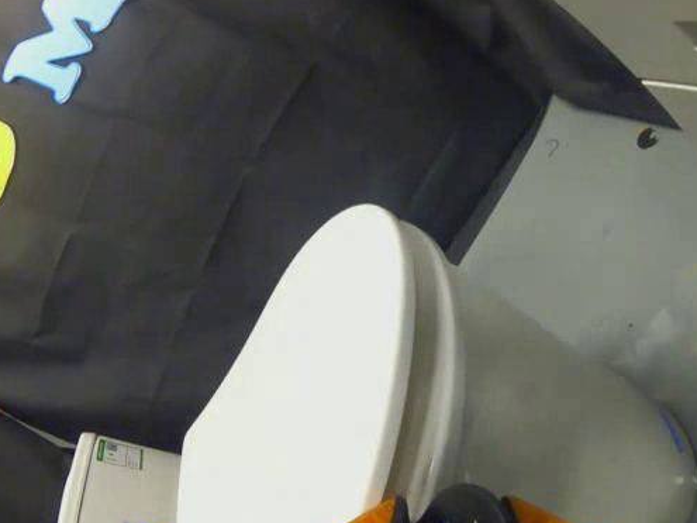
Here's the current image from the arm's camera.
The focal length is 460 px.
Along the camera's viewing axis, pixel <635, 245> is 625 mm out.
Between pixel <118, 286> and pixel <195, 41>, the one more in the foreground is pixel <195, 41>.
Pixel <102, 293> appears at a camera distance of 1054 mm.
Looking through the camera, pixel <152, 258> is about 1055 mm away.
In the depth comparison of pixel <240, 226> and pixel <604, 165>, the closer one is pixel <604, 165>.
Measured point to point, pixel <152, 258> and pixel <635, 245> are 1019 mm apart.
